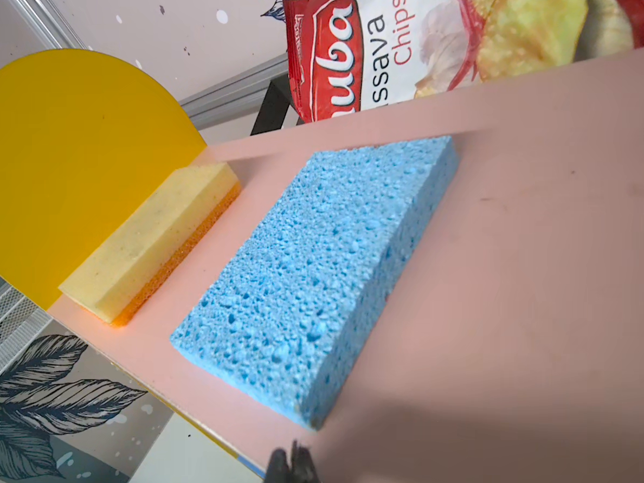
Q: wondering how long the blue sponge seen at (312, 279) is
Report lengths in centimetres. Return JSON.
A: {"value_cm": 11.5}
